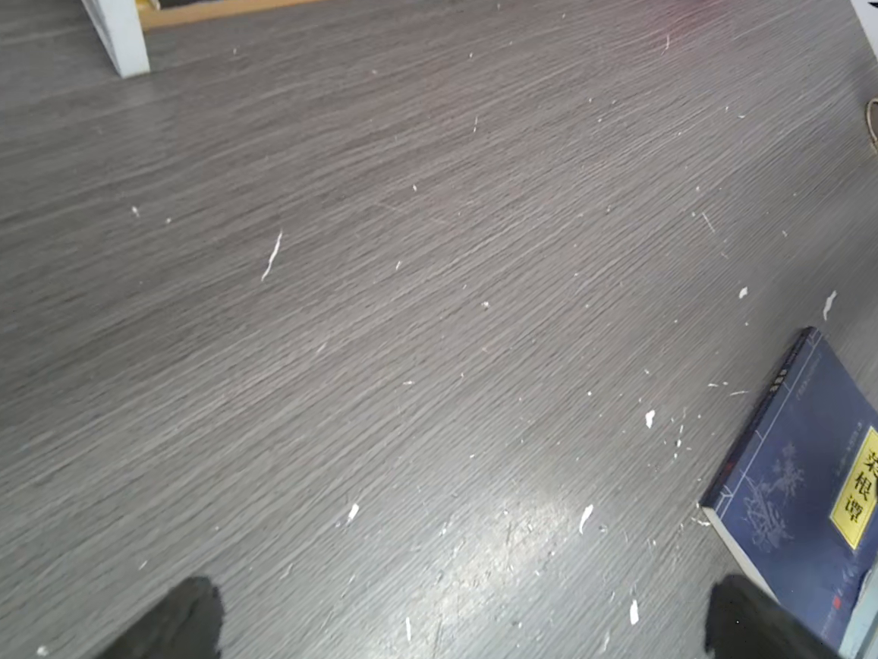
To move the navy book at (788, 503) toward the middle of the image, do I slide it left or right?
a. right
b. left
b

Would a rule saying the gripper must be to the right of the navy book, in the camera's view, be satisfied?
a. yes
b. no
b

